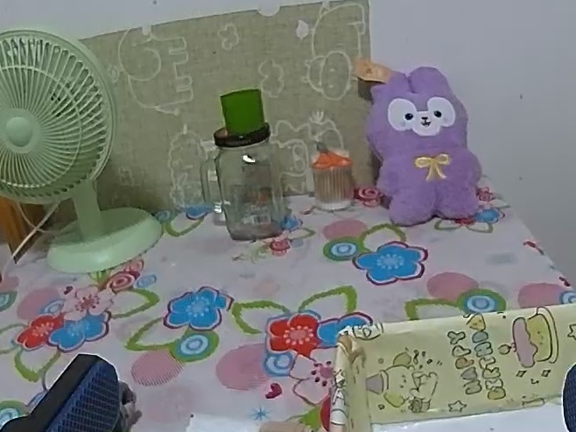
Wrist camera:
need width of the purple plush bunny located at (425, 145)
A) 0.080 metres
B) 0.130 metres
B) 0.130 metres

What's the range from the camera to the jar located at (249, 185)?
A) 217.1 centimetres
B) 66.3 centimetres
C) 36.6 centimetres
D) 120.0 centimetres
B) 66.3 centimetres

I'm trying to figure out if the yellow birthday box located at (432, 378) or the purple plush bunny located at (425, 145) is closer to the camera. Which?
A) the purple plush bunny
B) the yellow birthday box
B) the yellow birthday box

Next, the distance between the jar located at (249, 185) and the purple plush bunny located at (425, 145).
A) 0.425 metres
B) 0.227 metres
B) 0.227 metres

